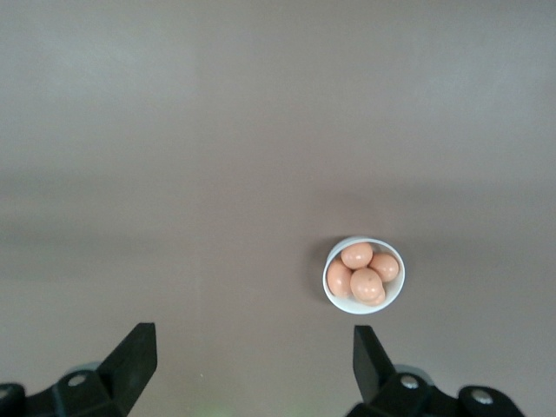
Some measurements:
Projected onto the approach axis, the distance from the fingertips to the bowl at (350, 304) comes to 319 millimetres.
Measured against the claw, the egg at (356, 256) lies right.
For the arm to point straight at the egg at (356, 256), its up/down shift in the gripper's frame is 41 millimetres down.
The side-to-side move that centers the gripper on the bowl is 118 millimetres right.
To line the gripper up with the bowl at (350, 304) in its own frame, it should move 118 millimetres right and 118 millimetres down.
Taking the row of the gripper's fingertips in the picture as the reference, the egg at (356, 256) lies above it.
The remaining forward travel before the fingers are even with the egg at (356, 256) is 303 millimetres.
